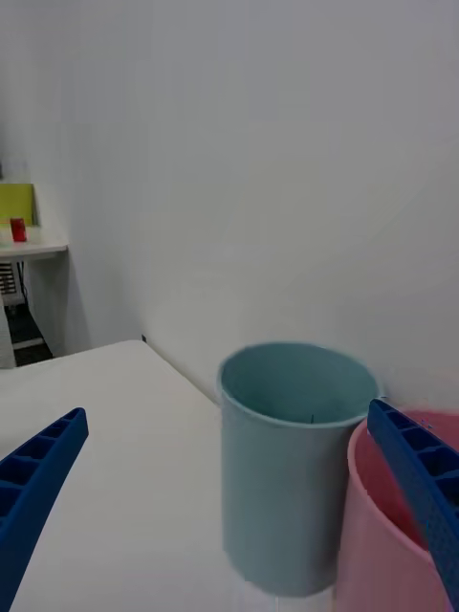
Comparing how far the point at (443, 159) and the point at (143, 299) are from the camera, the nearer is the point at (443, 159).
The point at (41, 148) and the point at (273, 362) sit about 162.3 centimetres from each other.
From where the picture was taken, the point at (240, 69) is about 51.0 centimetres away.
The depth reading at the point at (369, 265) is 39.6 centimetres.
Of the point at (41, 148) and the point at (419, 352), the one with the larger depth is the point at (41, 148).
